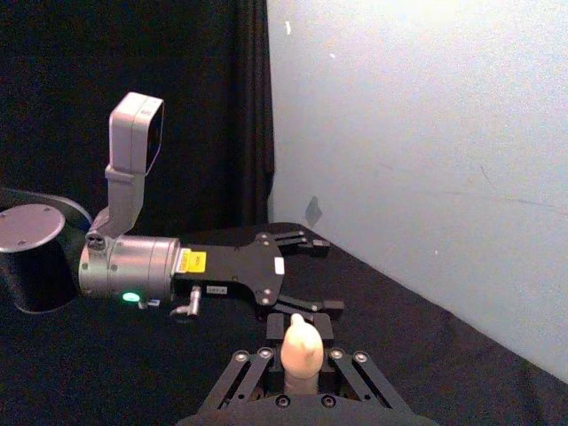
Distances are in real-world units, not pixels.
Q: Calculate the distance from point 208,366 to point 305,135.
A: approximately 546 mm
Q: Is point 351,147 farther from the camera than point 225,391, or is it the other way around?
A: point 351,147
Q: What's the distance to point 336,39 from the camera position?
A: approximately 647 mm
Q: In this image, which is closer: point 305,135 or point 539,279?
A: point 539,279
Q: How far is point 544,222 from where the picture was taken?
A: approximately 374 mm
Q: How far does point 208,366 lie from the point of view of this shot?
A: approximately 382 mm
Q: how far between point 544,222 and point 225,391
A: approximately 402 mm
